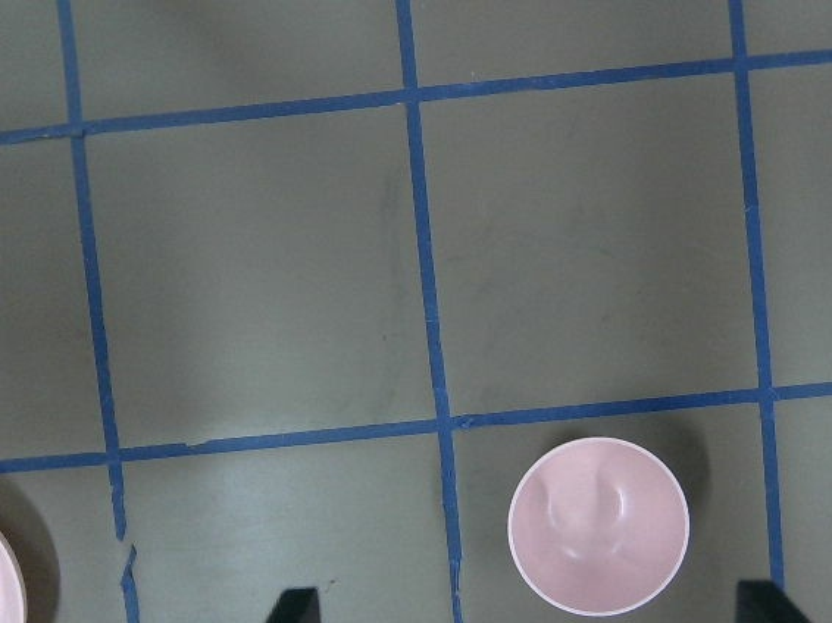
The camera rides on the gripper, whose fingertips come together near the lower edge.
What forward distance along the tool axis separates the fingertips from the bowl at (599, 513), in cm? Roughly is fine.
Roughly 33 cm.

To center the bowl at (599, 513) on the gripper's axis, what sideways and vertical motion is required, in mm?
Right by 76 mm, then down by 92 mm.

